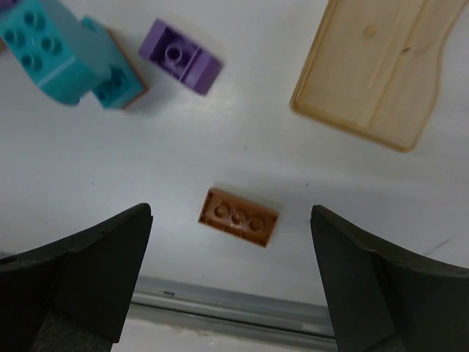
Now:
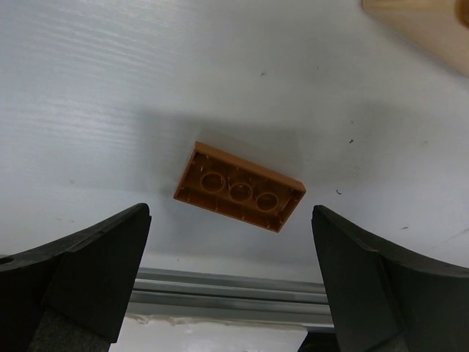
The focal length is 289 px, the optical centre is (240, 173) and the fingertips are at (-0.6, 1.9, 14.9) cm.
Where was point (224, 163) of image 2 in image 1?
[227, 199]
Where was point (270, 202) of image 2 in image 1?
[258, 225]
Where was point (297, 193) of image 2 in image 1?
[275, 218]
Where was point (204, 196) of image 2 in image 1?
[215, 221]
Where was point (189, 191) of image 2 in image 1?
[206, 217]
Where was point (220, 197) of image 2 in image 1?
[226, 222]
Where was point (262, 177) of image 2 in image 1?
[252, 208]
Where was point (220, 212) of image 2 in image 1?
[226, 231]
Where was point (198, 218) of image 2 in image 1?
[213, 238]
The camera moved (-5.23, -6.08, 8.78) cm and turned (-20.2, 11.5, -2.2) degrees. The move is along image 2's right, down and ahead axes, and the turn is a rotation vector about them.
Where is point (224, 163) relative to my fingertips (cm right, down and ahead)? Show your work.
In image 1: (227, 199)
Lens distortion: small
Without the rotation = (227, 199) rotated by (20.2, -11.5, 2.2) degrees = (167, 92)
Shift in y = 92 - 163 = -71 px
Pixels from centre = 92 - 173 = -81 px
Depth = (focal length · move down - pixels from centre · move ahead) / shift = (289 · (-6.08) - (-81) · 8.78) / (-71) = (-1757.12 - (-711.18)) / (-71) = -1045.94 / (-71) = 14.7 cm
Right of the camera = (x - centre x) · depth / focal length = (224 - 240) · 14.7 / 289 = -0.8 cm
Down from the camera = (y - centre y) · depth / focal length = (163 - 173) · 14.7 / 289 = -0.5 cm
From the fingertips = (right, down, depth) - fingertips = (-0.8, -0.5, 14.7) - (-0.6, 1.9, 14.9) = (-0.2, -2.4, -0.2) cm
Would closing now pinch that exact spot? no
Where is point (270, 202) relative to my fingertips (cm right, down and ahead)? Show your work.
In image 1: (258, 225)
Lens distortion: small
Without the rotation = (258, 225) rotated by (20.2, -11.5, 2.2) degrees = (199, 121)
Shift in y = 121 - 202 = -81 px
Pixels from centre = 121 - 173 = -52 px
Depth = (focal length · move down - pixels from centre · move ahead) / shift = (289 · (-6.08) - (-52) · 8.78) / (-81) = (-1757.12 - (-456.56)) / (-81) = -1300.56 / (-81) = 16.1 cm
Right of the camera = (x - centre x) · depth / focal length = (270 - 240) · 16.1 / 289 = 1.7 cm
Down from the camera = (y - centre y) · depth / focal length = (202 - 173) · 16.1 / 289 = 1.6 cm
From the fingertips = (right, down, depth) - fingertips = (1.7, 1.6, 16.1) - (-0.6, 1.9, 14.9) = (2.3, -0.3, 1.2) cm
Would closing now pinch that exact spot? maybe
